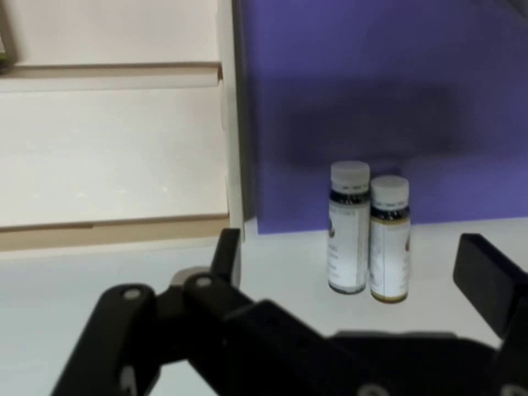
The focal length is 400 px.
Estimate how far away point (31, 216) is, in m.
0.24
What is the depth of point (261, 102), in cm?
22.8
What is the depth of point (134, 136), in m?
0.23
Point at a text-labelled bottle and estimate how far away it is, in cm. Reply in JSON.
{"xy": [350, 196], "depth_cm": 23.5}
